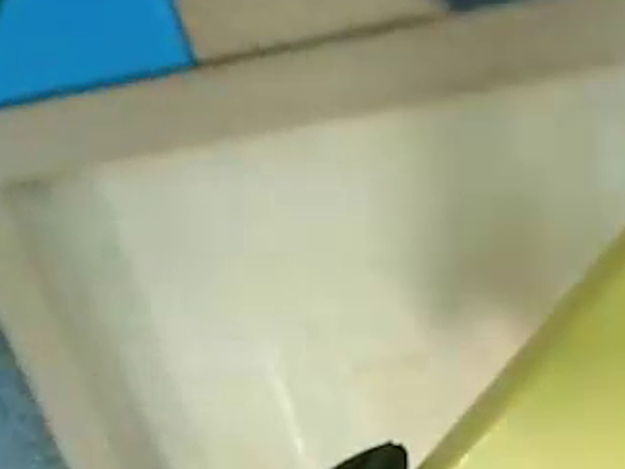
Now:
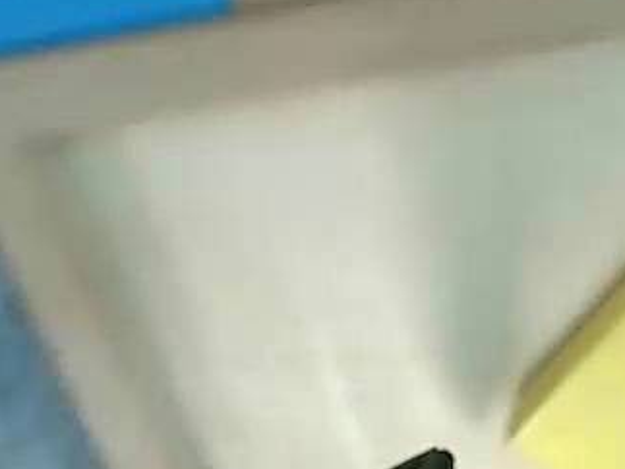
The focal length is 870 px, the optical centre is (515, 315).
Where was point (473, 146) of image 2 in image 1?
[404, 181]
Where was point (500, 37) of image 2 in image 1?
[422, 87]
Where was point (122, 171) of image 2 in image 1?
[95, 211]
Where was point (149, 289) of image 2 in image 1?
[118, 318]
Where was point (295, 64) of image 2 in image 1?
[248, 113]
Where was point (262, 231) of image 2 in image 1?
[220, 261]
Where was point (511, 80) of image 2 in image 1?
[435, 124]
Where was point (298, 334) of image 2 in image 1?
[254, 354]
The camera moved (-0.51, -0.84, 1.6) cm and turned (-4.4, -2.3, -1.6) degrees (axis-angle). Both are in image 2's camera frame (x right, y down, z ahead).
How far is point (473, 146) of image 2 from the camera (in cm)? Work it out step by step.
Match in image 1: (404, 181)
Lens distortion: small
Corrected for the turn = (404, 181) rotated by (4.4, 2.3, 1.6) degrees = (443, 110)
Disparity in y = 110 - 146 = -36 px
Pixels from centre = 110 - 315 = -205 px
Depth = (focal length * move down - pixels from centre * move ahead) / disparity = (870 * (-0.84) - (-205) * 1.6) / (-36) = (-730.8 - (-328)) / (-36) = -402.8 / (-36) = 11.2 cm
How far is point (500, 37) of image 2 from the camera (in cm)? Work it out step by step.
Match in image 1: (422, 87)
Lens distortion: small
Corrected for the turn = (422, 87) rotated by (4.4, 2.3, 1.6) degrees = (463, 13)
Disparity in x = 463 - 500 = -37 px
Pixels from centre = 463 - 515 = -52 px
Depth = (focal length * move right - pixels from centre * move ahead) / disparity = (870 * (-0.51) - (-52) * 1.6) / (-37) = (-443.7 - (-83.2)) / (-37) = -360.5 / (-37) = 9.7 cm
